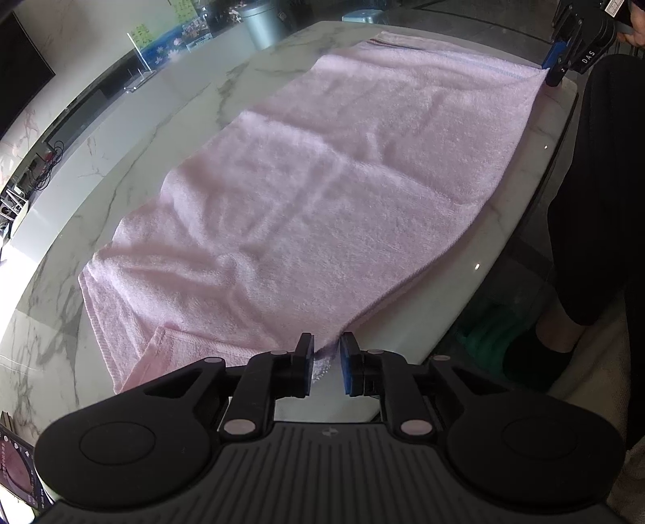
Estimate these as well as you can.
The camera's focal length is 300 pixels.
Q1. Hey, which is nearer the camera, the point at (201, 28) or the point at (381, 71)?
A1. The point at (381, 71).

Q2. Tell me the distance between the camera and the point at (543, 342).
A2. ~34.3 centimetres.

Q3. How far off is the point at (353, 302) from whoever took this picture?
A3. ~20.8 centimetres.

Q4. Please tell me the depth of the point at (336, 146) as seen from the camera.
A4. ~28.5 centimetres.

Q5. Compare the point at (127, 377) with the point at (300, 69): which one is closer to the camera?
A5. The point at (127, 377).

